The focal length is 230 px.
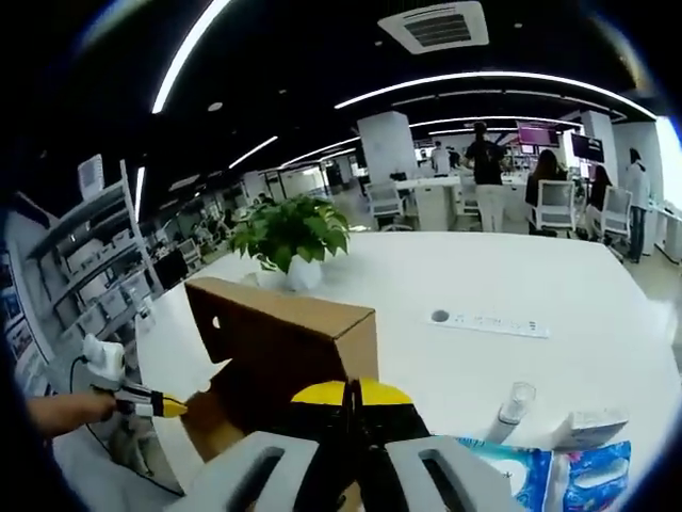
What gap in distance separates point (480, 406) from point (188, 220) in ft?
22.00

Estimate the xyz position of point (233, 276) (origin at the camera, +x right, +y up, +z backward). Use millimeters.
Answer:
(-605, -16, -1055)

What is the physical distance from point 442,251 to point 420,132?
6062 mm

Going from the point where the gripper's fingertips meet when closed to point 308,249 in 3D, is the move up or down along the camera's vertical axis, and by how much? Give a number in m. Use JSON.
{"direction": "up", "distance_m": 0.124}

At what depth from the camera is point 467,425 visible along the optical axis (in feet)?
0.77

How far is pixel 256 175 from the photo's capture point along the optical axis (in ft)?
18.13

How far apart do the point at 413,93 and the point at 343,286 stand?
5.14 m

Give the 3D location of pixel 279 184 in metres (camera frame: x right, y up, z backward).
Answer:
(-1.928, 2.421, -5.539)

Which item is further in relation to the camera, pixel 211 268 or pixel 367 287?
pixel 211 268

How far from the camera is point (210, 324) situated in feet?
0.94

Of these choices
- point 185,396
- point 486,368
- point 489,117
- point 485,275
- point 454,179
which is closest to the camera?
point 486,368

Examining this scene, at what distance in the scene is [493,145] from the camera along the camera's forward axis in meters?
1.89

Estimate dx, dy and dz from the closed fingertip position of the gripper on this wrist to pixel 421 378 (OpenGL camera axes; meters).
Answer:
(0.107, -0.120, -0.211)

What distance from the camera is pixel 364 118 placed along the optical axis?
4691 millimetres

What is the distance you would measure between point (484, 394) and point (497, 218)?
8.911 feet

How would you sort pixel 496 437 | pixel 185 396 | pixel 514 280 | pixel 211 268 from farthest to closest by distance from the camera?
pixel 211 268 > pixel 514 280 > pixel 185 396 > pixel 496 437

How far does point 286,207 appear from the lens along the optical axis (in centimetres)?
60.7

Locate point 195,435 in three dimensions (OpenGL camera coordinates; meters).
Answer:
(-0.245, -0.255, -0.221)

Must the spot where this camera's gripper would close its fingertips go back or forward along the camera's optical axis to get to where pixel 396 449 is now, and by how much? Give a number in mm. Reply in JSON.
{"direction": "back", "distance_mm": 75}

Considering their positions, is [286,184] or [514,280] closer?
[514,280]

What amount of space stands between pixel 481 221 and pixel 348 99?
3146 mm

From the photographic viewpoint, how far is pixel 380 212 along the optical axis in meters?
3.28

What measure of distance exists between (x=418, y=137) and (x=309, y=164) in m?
3.12

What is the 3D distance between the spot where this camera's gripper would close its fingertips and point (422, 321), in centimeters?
37.2

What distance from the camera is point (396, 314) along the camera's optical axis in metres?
0.51

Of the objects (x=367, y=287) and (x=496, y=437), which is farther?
(x=367, y=287)

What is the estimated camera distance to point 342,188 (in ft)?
18.62
